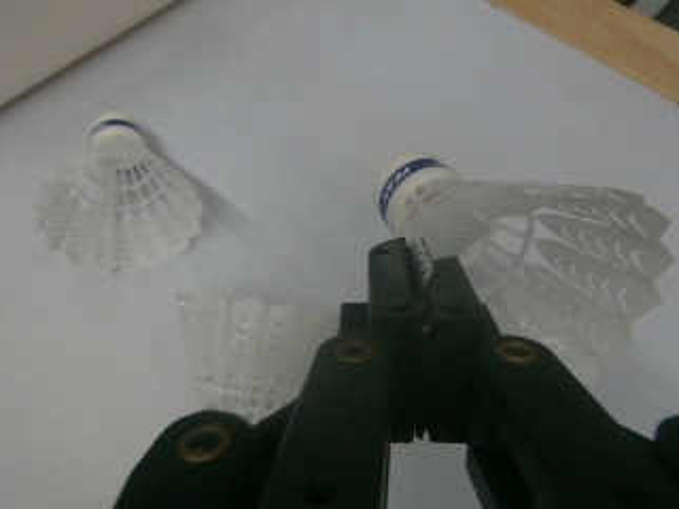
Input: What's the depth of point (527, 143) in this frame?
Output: 25.8 cm.
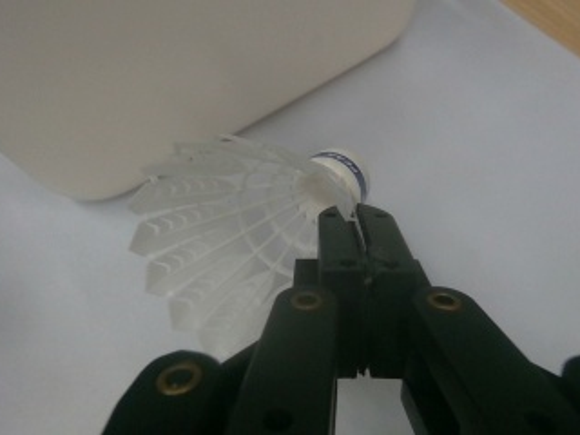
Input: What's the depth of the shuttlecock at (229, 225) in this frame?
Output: 14.1 cm.
